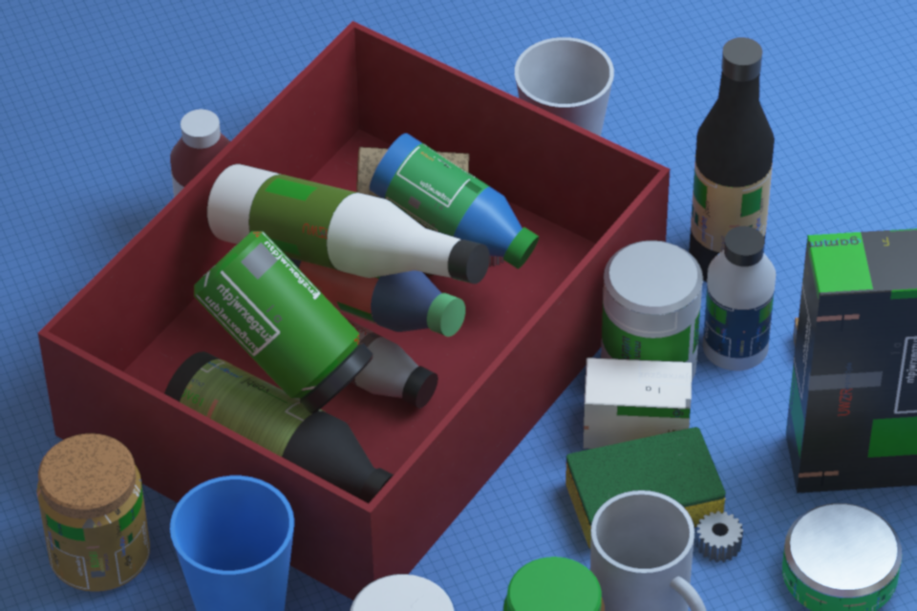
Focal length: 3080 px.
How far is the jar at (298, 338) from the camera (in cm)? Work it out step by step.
Real span ≈ 12.8 cm
Edges: (222, 257), (344, 387)
Span in pixels = sqrt((344 - 222)^2 + (387 - 257)^2) = 178 px
Depth = focal length * real span / span in pixels = 3080 * 12.8 / 178 = 221.5 cm
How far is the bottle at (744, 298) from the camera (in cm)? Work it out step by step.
Real span ≈ 5.1 cm
Edges: (706, 295), (772, 301)
Span in pixels = sqrt((772 - 706)^2 + (301 - 295)^2) = 66 px
Depth = focal length * real span / span in pixels = 3080 * 5.1 / 66 = 238.0 cm
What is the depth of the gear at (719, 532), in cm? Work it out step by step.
Real span ≈ 3.6 cm
Edges: (719, 512), (719, 559)
Span in pixels = 559 - 512 = 47 px
Depth = focal length * real span / span in pixels = 3080 * 3.6 / 47 = 235.9 cm
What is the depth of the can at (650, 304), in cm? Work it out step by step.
Real span ≈ 9.0 cm
Edges: (647, 359), (655, 241)
Span in pixels = sqrt((655 - 647)^2 + (359 - 241)^2) = 118 px
Depth = focal length * real span / span in pixels = 3080 * 9.0 / 118 = 234.9 cm
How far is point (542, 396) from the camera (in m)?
2.341
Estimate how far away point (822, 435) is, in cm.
225.8
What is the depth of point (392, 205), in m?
2.295
